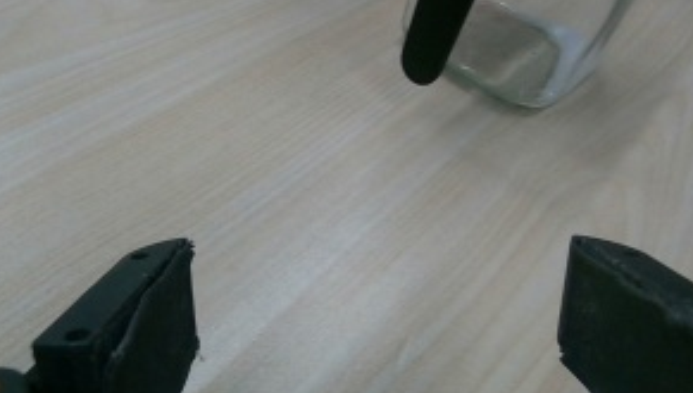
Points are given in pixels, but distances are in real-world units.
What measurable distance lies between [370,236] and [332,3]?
4.96 inches

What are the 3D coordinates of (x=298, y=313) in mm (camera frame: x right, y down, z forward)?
(-12, 31, 134)

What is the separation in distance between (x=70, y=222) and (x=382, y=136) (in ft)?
0.334

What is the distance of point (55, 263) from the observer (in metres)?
0.132

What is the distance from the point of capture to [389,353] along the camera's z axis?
13.0 centimetres

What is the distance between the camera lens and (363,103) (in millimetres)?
192

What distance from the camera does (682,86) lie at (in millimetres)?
236

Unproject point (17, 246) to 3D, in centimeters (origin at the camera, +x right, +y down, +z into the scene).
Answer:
(-8.6, 1.3, 13.3)

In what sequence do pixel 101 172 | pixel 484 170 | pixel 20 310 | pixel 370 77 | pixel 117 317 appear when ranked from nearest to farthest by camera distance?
1. pixel 117 317
2. pixel 20 310
3. pixel 101 172
4. pixel 484 170
5. pixel 370 77

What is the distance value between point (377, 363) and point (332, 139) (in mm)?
80

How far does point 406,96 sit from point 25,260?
137 millimetres

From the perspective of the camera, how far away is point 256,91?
7.36 inches

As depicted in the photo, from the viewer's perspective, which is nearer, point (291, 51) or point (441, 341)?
point (441, 341)

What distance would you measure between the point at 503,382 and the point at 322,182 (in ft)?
0.257

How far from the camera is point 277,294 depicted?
0.136 meters

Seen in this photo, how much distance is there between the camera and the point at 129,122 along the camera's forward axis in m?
0.168

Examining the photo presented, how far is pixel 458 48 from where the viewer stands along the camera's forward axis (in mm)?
214

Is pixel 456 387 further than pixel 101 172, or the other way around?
pixel 101 172

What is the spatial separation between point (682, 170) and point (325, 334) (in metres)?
0.155

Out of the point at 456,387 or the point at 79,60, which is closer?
the point at 456,387

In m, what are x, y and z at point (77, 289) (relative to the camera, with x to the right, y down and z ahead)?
(-0.068, 0.023, 0.128)

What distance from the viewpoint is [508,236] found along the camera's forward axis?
6.37 inches

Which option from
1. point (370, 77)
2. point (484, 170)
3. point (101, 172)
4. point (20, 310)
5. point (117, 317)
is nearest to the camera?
point (117, 317)
